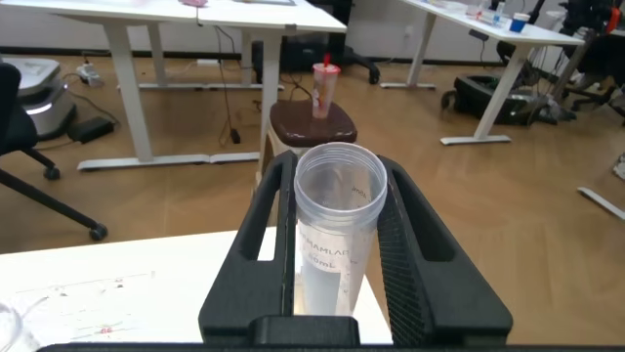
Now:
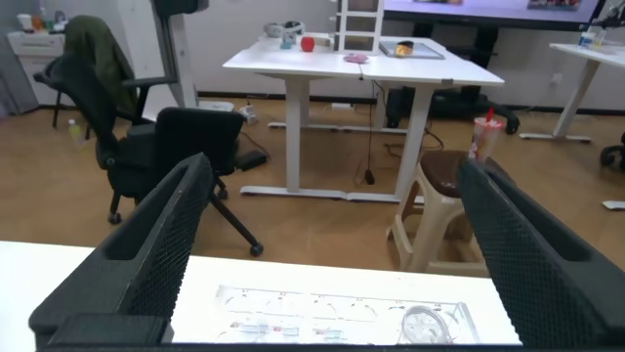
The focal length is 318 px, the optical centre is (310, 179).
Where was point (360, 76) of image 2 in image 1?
[196, 21]
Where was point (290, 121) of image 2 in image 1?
[123, 78]
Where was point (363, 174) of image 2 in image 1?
[229, 133]
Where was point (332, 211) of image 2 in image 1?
[194, 177]
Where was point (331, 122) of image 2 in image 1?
[196, 81]
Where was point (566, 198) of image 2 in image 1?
[414, 139]
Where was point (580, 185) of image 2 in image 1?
[425, 126]
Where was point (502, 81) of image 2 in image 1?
[344, 27]
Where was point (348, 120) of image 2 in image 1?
[215, 78]
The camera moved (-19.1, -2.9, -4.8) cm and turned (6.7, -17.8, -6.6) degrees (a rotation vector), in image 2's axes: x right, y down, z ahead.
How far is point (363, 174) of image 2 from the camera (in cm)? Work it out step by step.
Match in image 1: (229, 133)
Lens distortion: small
Corrected for the turn = (229, 133) rotated by (-6.7, 17.8, 6.6) degrees = (333, 168)
Parallax in x = 333 − 363 = -30 px
Pixels from centre = 333 − 310 = 23 px
Depth = (focal length × move right − pixels from centre × move ahead) / parallax = (318 × (-19.1) − 23 × (-4.8)) / (-30) = (-6073.8 − (-110.4)) / (-30) = -5963.4 / (-30) = 198.8 cm
